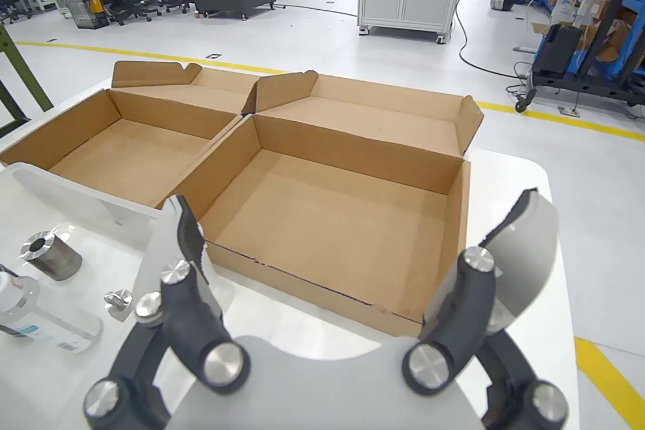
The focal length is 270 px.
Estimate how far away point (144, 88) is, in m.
0.545
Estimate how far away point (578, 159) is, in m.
1.346
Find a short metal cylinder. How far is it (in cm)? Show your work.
Pixel: (51, 255)
Edge pixels: (41, 271), (62, 240)
Apparent size = √((62 − 41)² + (271 − 240)²) = 37 px
True size ≈ 4.1 cm
Distance from the camera = focal length × true size ÷ apparent size = 270 × 4.1 ÷ 37 = 29.9 cm
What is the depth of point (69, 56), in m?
2.601
